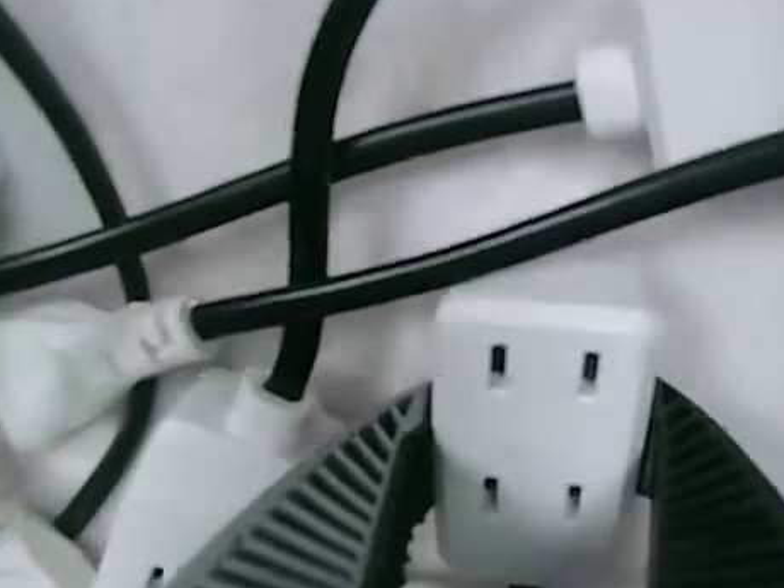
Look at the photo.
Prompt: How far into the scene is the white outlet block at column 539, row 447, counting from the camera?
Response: about 105 mm

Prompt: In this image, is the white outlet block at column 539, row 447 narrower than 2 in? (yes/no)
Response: yes

